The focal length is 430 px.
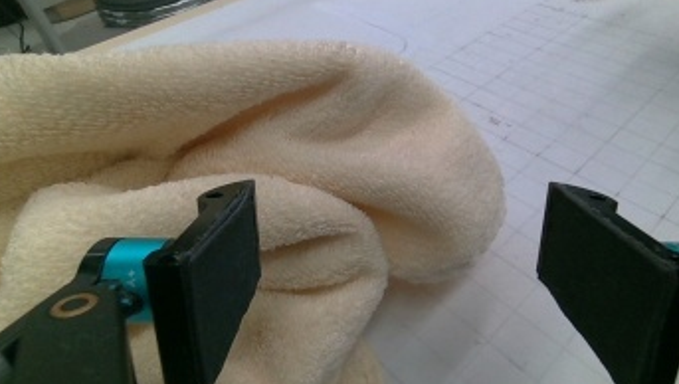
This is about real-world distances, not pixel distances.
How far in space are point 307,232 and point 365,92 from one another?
54 mm

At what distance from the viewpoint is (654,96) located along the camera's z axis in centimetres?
28.6

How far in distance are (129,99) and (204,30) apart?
0.348 metres

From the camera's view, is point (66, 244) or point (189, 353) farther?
point (66, 244)

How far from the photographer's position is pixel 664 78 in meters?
0.299

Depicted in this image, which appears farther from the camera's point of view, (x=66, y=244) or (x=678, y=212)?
(x=678, y=212)

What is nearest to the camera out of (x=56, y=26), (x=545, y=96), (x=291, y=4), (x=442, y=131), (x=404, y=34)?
(x=442, y=131)

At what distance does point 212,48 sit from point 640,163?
0.243 m

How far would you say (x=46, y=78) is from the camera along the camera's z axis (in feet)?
0.394

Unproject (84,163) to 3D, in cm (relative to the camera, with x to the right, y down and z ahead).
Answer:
(-8.2, -0.9, 14.1)

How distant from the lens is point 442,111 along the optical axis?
171mm

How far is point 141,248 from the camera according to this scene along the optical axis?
0.081 m

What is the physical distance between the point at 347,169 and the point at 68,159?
0.288 ft

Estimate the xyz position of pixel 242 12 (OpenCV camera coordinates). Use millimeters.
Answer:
(-103, -191, 459)

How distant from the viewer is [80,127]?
12.7cm

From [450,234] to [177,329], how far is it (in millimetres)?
110

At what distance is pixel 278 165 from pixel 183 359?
0.083 meters

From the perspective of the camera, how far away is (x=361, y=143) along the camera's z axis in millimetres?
157

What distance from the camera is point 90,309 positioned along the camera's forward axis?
65 mm

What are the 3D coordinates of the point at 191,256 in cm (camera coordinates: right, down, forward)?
(-2.4, 1.0, 7.1)

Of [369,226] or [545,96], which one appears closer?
[369,226]

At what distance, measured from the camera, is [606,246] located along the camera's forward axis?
7.7 centimetres

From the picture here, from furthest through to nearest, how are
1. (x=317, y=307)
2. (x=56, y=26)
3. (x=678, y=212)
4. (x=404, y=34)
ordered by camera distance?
(x=56, y=26), (x=404, y=34), (x=678, y=212), (x=317, y=307)
